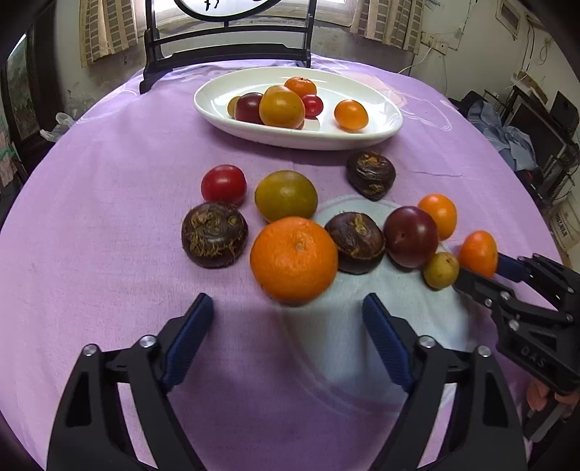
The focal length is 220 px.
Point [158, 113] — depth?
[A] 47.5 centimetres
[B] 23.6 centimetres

B

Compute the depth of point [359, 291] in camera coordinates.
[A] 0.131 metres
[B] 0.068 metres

A

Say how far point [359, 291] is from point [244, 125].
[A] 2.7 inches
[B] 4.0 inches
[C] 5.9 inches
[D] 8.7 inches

C

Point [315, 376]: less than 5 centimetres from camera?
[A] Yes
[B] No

B

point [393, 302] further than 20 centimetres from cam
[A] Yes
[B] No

B

